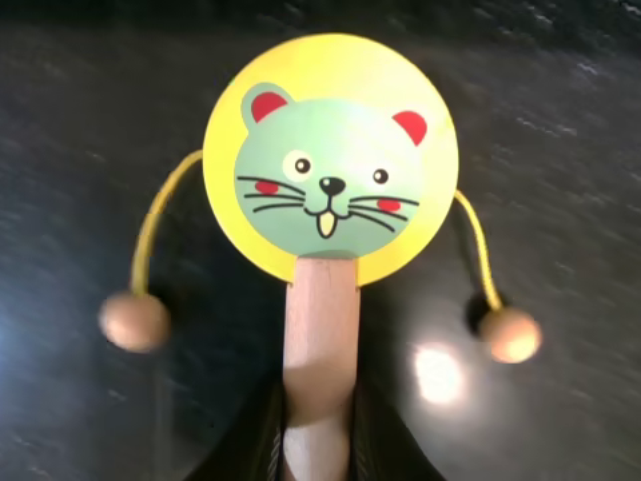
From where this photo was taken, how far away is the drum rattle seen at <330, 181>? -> 87 millimeters
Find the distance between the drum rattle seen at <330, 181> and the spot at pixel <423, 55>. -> 37 millimeters
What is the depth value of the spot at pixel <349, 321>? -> 88 millimeters
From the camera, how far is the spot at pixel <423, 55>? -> 96 millimeters
